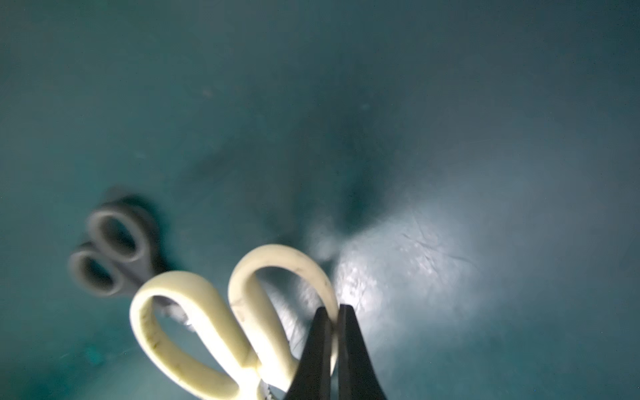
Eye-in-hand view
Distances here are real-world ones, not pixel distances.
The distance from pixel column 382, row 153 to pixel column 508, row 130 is 5.7 centimeters.
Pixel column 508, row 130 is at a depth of 10.3 centimeters.
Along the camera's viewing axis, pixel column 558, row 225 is 11.0 centimeters out.
